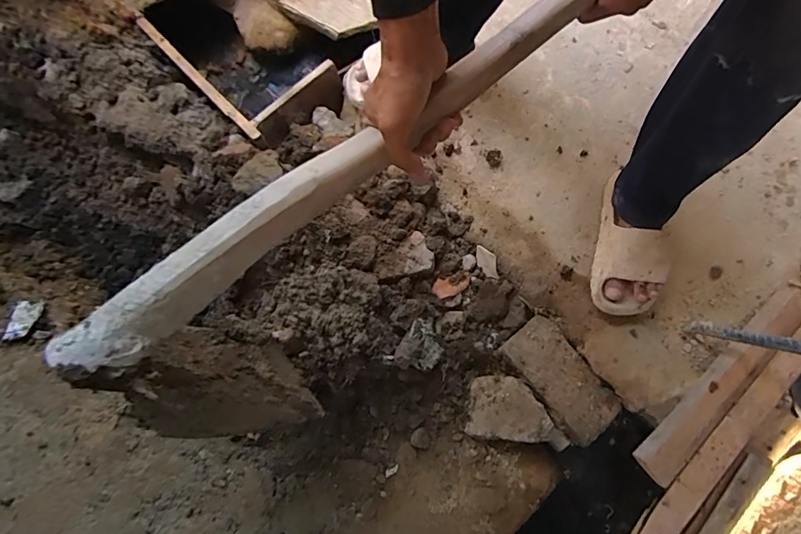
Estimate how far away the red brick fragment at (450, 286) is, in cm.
84.4
